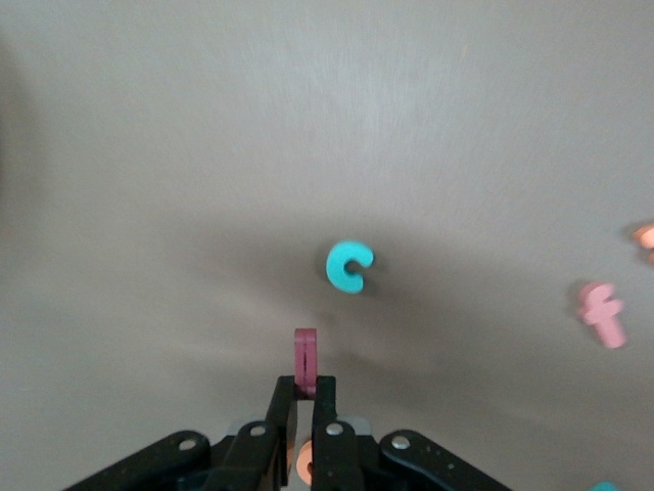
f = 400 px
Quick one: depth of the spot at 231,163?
7.8 in

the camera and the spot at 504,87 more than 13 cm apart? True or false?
true

